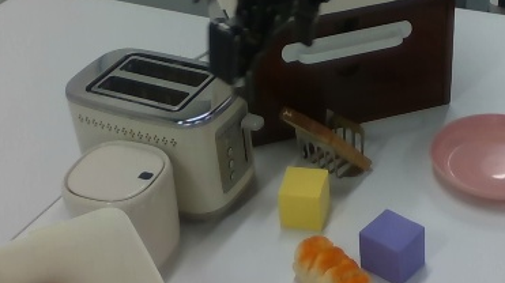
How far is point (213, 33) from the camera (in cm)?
71.1
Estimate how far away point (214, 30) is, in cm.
70.7
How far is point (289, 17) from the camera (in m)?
0.76
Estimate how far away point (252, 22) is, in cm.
71.7
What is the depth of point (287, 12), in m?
0.76
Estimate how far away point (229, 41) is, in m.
0.70
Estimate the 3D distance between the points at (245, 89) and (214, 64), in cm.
4.9
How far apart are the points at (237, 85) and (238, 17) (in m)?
0.07
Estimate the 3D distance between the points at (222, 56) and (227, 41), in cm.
2.1
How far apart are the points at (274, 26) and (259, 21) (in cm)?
1.6
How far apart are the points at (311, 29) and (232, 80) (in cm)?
11.6
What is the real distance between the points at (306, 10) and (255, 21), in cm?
7.1
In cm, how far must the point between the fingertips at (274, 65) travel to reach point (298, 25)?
4.8
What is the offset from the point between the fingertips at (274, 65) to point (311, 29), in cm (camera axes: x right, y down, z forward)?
3.6, -3.6, -0.2
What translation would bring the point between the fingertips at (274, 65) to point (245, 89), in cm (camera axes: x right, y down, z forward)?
-2.7, 2.3, -3.9
